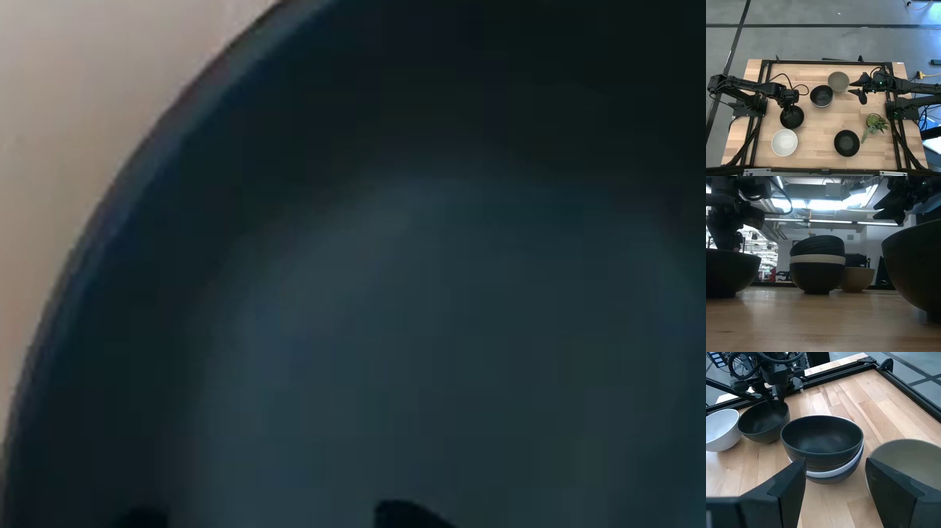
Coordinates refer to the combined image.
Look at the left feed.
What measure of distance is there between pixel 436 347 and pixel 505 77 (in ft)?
0.137

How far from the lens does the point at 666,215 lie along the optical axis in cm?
16.0

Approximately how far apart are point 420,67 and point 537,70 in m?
0.016

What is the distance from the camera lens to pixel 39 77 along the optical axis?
0.533 ft

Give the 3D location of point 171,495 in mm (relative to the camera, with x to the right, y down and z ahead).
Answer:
(-25, 32, 139)

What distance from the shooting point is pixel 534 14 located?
0.132 meters

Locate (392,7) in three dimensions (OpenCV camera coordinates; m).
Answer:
(0.004, -0.029, 0.120)

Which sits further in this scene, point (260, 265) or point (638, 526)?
point (638, 526)

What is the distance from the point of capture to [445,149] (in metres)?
0.148

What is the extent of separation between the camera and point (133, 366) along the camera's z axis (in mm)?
126

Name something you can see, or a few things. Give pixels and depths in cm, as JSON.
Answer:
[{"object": "glossy black bowl", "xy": [629, 322], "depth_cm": 16.5}]

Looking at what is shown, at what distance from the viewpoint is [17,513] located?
103 millimetres

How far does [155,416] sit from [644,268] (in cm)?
7.8

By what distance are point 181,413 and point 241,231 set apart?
26 millimetres

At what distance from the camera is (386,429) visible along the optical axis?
159 millimetres

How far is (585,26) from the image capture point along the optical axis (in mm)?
135

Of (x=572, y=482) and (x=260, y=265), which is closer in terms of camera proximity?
(x=260, y=265)
